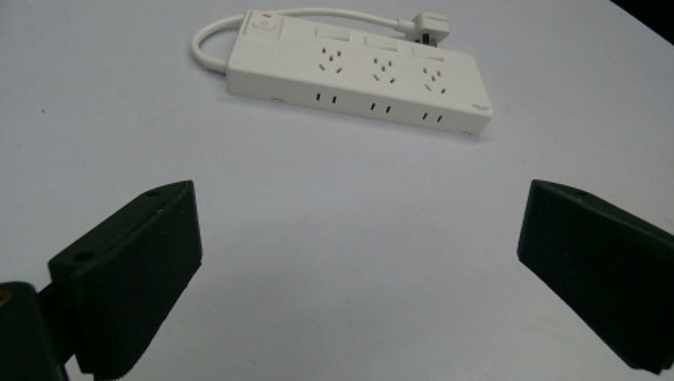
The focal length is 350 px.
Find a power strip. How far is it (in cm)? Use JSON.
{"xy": [307, 64], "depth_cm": 26.8}
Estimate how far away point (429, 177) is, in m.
0.258
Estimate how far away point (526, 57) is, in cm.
39.1
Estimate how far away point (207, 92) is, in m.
0.263
